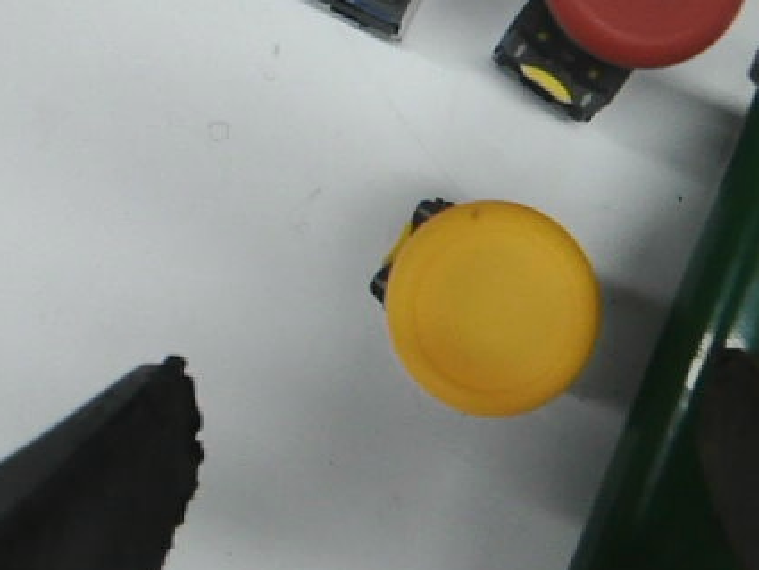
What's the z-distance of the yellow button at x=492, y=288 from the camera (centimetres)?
15.5 cm.
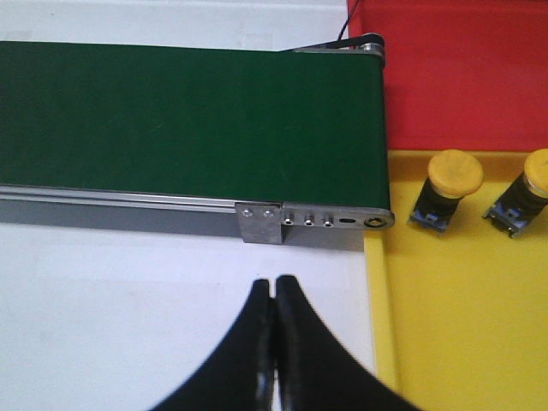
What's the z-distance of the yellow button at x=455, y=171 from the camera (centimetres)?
30.2 cm.
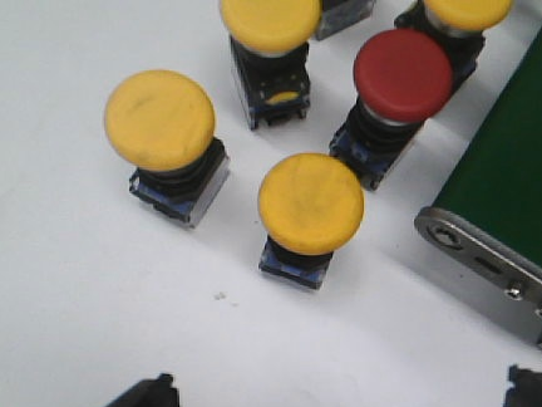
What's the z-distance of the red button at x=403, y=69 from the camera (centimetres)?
23.4 cm.
